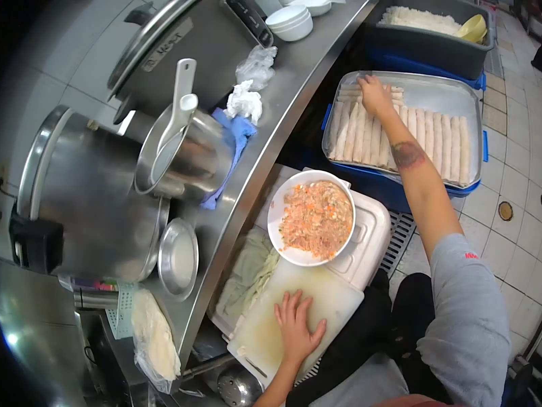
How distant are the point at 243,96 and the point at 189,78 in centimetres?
11.5

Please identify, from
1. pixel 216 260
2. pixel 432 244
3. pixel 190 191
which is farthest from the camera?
pixel 190 191

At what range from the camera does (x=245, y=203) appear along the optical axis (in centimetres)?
36.1

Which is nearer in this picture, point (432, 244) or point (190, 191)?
point (432, 244)

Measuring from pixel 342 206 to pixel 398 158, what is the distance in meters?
0.149

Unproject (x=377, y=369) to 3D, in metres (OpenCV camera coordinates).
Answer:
(0.130, 0.218, 0.182)

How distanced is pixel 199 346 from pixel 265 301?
2.920 feet

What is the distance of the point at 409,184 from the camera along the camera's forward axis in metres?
0.309

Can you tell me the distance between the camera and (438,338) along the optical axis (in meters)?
0.119

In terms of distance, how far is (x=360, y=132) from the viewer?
52.3cm

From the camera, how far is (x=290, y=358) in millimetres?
355

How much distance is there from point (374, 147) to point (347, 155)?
3.11 inches

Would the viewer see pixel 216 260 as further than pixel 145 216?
No

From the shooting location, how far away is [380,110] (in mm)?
386

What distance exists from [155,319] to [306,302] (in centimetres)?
38.0

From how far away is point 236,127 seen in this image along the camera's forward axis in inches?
15.59

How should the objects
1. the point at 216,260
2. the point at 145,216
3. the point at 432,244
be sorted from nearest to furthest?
1. the point at 432,244
2. the point at 216,260
3. the point at 145,216

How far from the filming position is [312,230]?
1.416 feet

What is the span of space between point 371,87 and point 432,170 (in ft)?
0.882

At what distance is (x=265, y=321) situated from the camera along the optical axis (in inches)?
18.26

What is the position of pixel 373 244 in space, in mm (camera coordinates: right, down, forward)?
(208, 83, 388)

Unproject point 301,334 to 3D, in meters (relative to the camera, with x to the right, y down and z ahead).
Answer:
(0.055, 0.269, 0.366)

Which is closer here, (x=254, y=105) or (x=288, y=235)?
(x=254, y=105)
